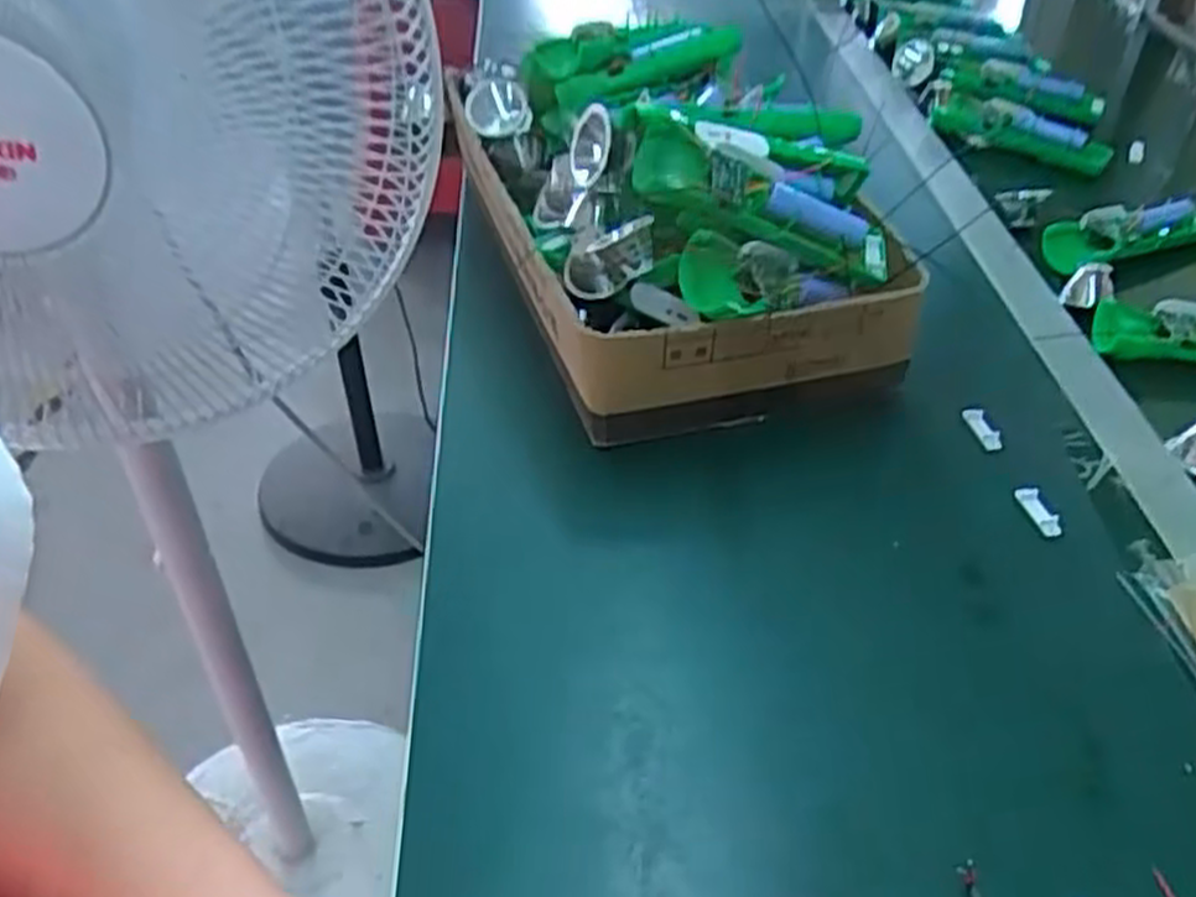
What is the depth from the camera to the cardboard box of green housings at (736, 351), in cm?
68.5
